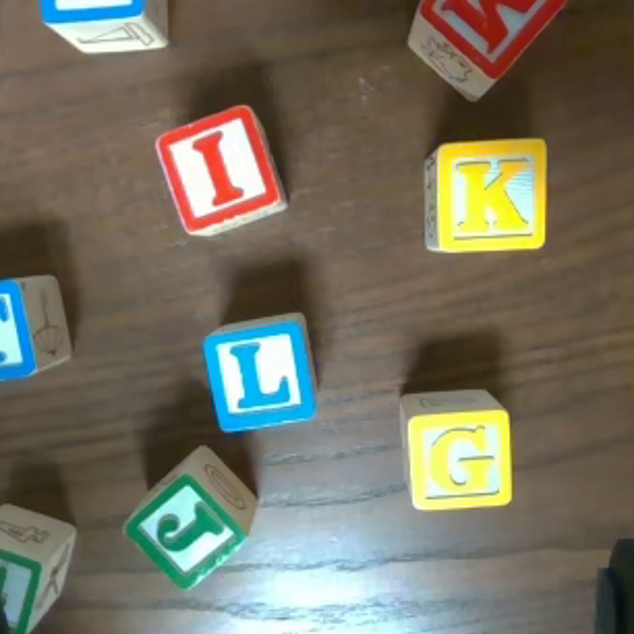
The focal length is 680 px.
Looking at the picture, what's the actual width of the red-lettered cube near (x=222, y=179) (centimeters)? Answer in a sentence.

The breadth of the red-lettered cube near (x=222, y=179) is about 3.1 centimeters.

The red-lettered cube near (x=222, y=179) and the yellow-framed cube near (x=485, y=177): distance (centimeters)? Answer in a sentence.

The direct distance between the red-lettered cube near (x=222, y=179) and the yellow-framed cube near (x=485, y=177) works out to 7.5 centimeters.

Is the green block near (x=181, y=529)'s width under 7.3 centimeters? Return a boolean.

true

I want to know how far the yellow-framed cube near (x=485, y=177) is from the camera. (in centimeters) Answer in a sentence.

The yellow-framed cube near (x=485, y=177) appears at a camera distance of 18.8 centimeters.

i need the depth for the red-lettered cube near (x=222, y=179)
(in centimeters) Answer in a sentence.

The red-lettered cube near (x=222, y=179) lies at roughly 19.5 centimeters from the camera.

Distance of the green block near (x=181, y=529) from the lens (centimeters)? Answer in a sentence.

From where the picture was taken, the green block near (x=181, y=529) is about 21.5 centimeters away.

